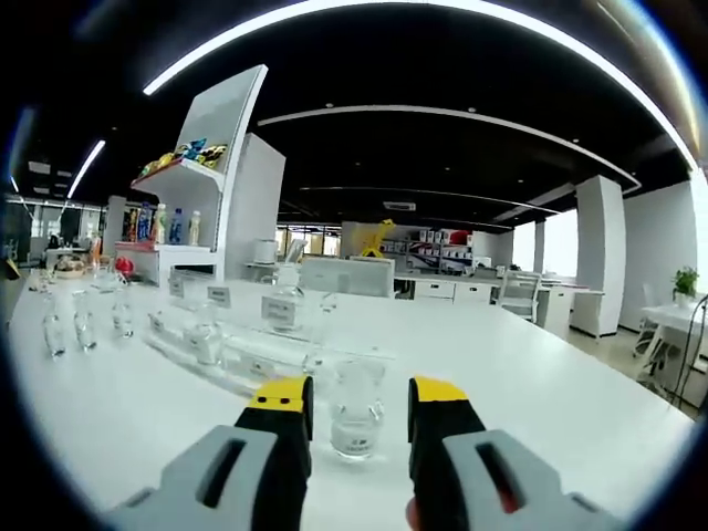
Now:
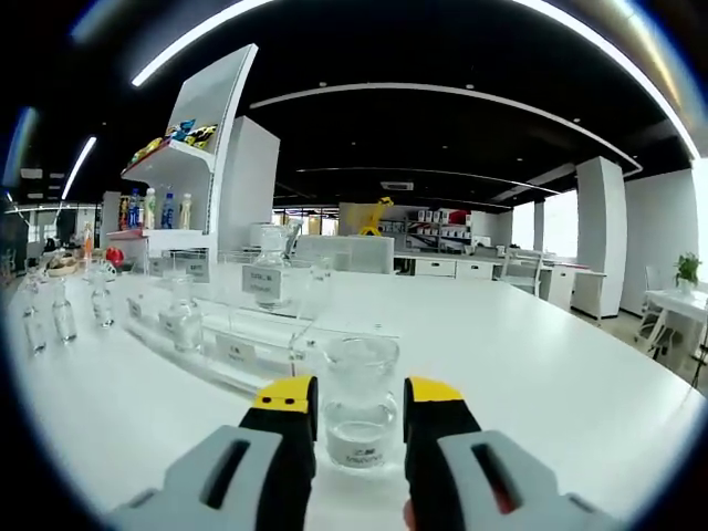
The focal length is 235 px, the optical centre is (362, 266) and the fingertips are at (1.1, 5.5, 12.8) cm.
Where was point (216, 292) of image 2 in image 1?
[236, 316]
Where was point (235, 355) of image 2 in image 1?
[255, 370]
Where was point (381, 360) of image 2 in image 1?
[380, 377]
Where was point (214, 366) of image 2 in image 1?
[234, 378]
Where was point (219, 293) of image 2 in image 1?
[239, 317]
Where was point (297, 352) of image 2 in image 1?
[308, 369]
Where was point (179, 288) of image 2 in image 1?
[204, 311]
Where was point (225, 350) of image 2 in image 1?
[246, 365]
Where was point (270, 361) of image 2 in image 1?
[287, 376]
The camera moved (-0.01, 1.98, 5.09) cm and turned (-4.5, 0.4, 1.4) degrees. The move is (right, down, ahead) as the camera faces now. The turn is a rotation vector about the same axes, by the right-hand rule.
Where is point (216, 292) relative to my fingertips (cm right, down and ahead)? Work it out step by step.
Same point in image 1: (236, 316)
Lens distortion: too large to triangulate
Estimated depth ≈ 23.2 cm
Right of the camera ≈ -17.0 cm
Down from the camera ≈ 3.0 cm
Offset = (right, down, depth) − fingertips = (-17.0, 3.0, 23.2) − (1.1, 5.5, 12.8) = (-18.1, -2.5, 10.4) cm
Between the fingers? no
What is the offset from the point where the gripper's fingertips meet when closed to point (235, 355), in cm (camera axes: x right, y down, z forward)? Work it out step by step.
Same point in image 1: (255, 370)
Lens distortion: too large to triangulate
Estimated depth ≈ 18.6 cm
Right of the camera ≈ -12.1 cm
Down from the camera ≈ 8.4 cm
Offset = (right, down, depth) − fingertips = (-12.1, 8.4, 18.6) − (1.1, 5.5, 12.8) = (-13.2, 2.9, 5.8) cm
Between the fingers? no
